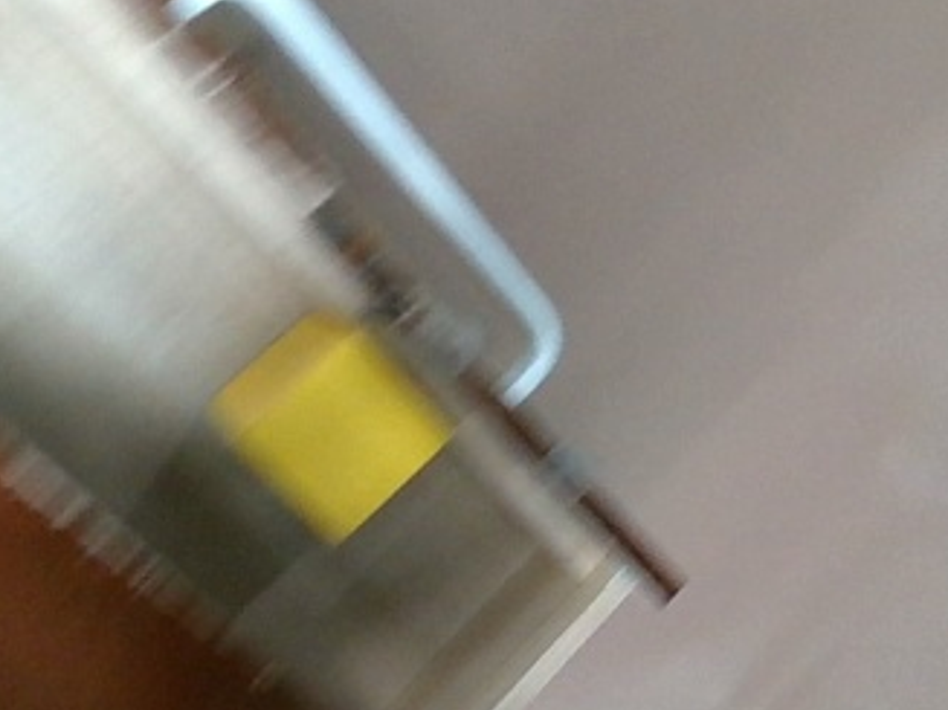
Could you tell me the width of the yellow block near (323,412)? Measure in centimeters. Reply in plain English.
A grasp on the yellow block near (323,412) requires a jaw opening of about 6 cm.
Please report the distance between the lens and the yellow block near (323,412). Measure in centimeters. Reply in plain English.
The yellow block near (323,412) has a depth from the camera of 35 cm.
